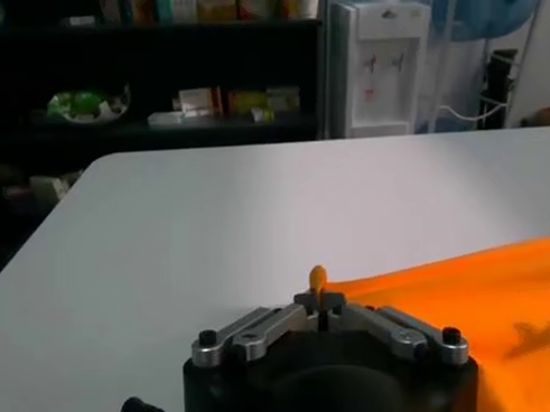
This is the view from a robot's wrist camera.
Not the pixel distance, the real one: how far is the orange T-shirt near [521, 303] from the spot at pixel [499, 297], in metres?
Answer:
0.016 metres.
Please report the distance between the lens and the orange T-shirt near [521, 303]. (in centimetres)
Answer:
25.6 centimetres.
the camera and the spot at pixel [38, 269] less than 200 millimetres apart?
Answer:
No.
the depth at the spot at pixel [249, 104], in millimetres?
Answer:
1643 millimetres.
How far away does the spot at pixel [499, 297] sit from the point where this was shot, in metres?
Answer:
0.259 metres.
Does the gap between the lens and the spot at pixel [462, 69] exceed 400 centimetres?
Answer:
No.
